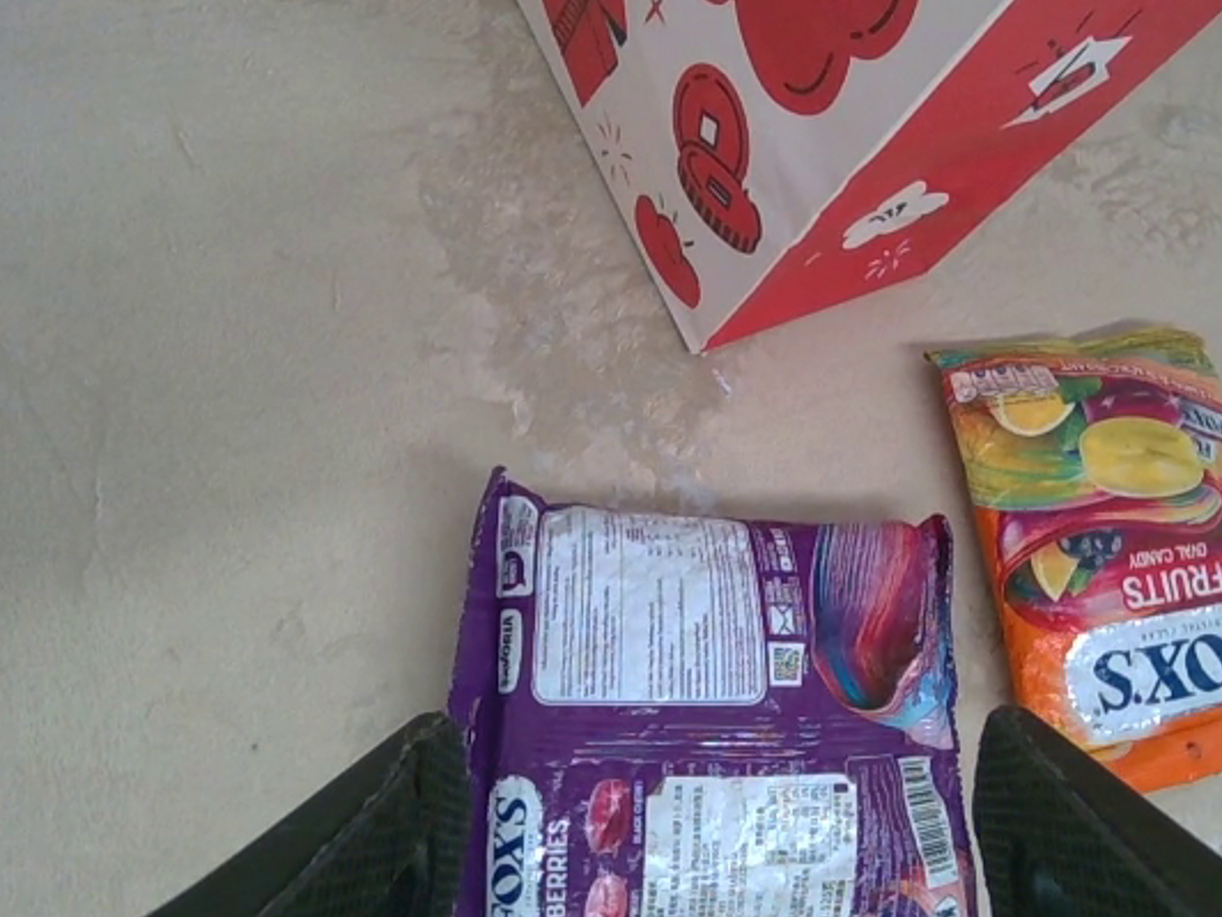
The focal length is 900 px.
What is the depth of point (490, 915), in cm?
22.3
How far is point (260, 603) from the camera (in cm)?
24.2
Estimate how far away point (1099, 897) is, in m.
0.068
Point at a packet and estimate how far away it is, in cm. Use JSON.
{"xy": [1156, 644], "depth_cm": 30.3}
